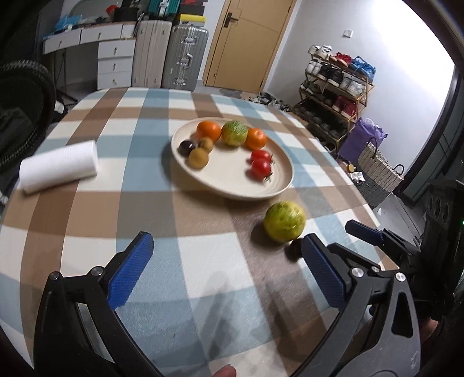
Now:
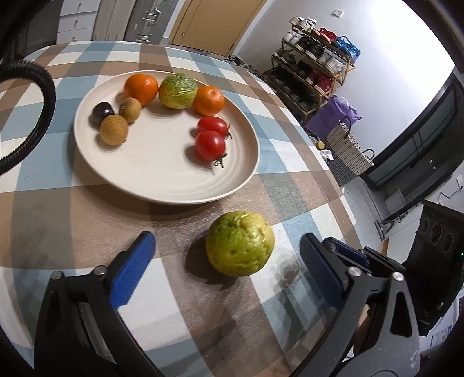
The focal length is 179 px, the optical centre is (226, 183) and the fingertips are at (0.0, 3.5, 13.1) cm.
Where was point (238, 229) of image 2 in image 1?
[283, 208]
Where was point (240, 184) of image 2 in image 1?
[282, 189]
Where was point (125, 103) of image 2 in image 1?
[203, 141]
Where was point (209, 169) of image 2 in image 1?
[262, 184]
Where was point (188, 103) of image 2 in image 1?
[242, 142]
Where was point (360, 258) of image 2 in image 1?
[375, 235]
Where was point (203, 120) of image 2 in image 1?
[254, 152]
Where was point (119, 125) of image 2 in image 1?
[204, 154]
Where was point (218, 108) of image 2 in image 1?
[263, 143]
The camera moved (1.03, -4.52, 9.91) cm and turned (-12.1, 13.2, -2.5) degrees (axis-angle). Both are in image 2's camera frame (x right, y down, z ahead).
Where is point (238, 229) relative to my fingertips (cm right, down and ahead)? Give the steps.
Same point in image 1: (283, 208)
Lens distortion: small
With the camera's turn undone = (283, 208) rotated by (12.1, -13.2, 2.5) degrees = (239, 171)
Shift in y = 171 − 229 = -58 px
Pixels from centre = 171 − 183 = -12 px
Depth = (focal length × move down − pixels from centre × move ahead) ÷ shift = (179 × (-4.52) − (-12) × 9.91) ÷ (-58) = (-809.08 − (-118.92)) ÷ (-58) = -690.16 ÷ (-58) = 11.9 cm
Right of the camera = (x − centre x) × depth ÷ focal length = (238 − 226) × 11.9 ÷ 179 = 0.8 cm
Down from the camera = (y − centre y) × depth ÷ focal length = (229 − 183) × 11.9 ÷ 179 = 3.1 cm
From the fingertips = (right, down, depth) − fingertips = (0.8, 3.1, 11.9) − (0.0, 3.5, 13.1) = (0.8, -0.4, -1.2) cm
Between the fingers? yes
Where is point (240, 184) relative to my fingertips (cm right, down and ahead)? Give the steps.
Same point in image 1: (282, 189)
Lens distortion: small
With the camera's turn undone = (282, 189) rotated by (12.1, -13.2, 2.5) degrees = (240, 153)
Shift in y = 153 − 184 = -31 px
Pixels from centre = 153 − 183 = -30 px
Depth = (focal length × move down − pixels from centre × move ahead) ÷ shift = (179 × (-4.52) − (-30) × 9.91) ÷ (-31) = (-809.08 − (-297.3)) ÷ (-31) = -511.78 ÷ (-31) = 16.5 cm
Right of the camera = (x − centre x) × depth ÷ focal length = (240 − 226) × 16.5 ÷ 179 = 1.3 cm
Down from the camera = (y − centre y) × depth ÷ focal length = (184 − 183) × 16.5 ÷ 179 = 0.1 cm
From the fingertips = (right, down, depth) − fingertips = (1.3, 0.1, 16.5) − (0.0, 3.5, 13.1) = (1.3, -3.4, 3.4) cm
Between the fingers? no
